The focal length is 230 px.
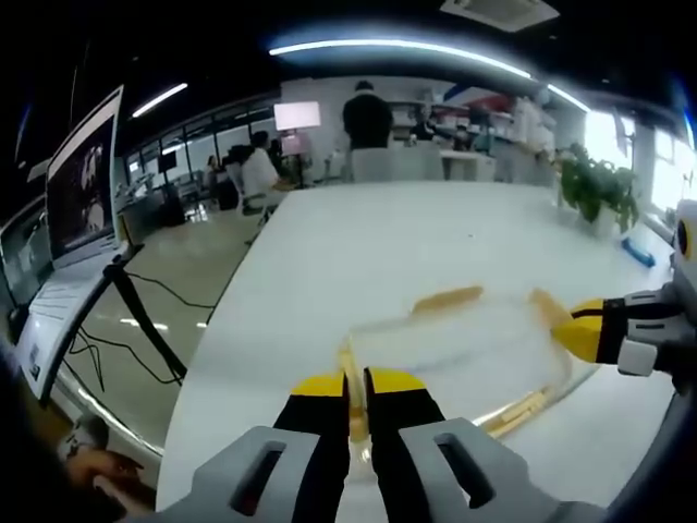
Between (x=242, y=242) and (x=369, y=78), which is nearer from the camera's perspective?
(x=242, y=242)

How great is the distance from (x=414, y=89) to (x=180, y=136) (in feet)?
17.30

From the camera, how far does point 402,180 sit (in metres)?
1.02

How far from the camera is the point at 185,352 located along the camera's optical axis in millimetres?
1196

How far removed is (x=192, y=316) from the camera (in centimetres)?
151.9

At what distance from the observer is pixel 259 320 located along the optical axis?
0.985ft

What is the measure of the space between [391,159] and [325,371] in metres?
0.98

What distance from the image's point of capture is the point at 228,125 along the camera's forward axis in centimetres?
392.0

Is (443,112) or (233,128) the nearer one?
(443,112)

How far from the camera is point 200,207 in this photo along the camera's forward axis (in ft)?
12.64

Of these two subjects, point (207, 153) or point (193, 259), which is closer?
point (193, 259)

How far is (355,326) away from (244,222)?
11.291 feet

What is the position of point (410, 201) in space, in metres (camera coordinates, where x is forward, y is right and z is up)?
(0.726, 0.181, 0.197)

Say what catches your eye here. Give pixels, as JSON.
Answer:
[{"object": "yellow latch", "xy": [349, 375]}]

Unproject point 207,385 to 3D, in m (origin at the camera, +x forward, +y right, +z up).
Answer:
(0.204, -0.176, -0.148)

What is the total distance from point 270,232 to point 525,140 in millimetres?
1625

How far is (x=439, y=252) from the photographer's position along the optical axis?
0.43 meters

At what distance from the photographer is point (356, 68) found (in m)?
3.28
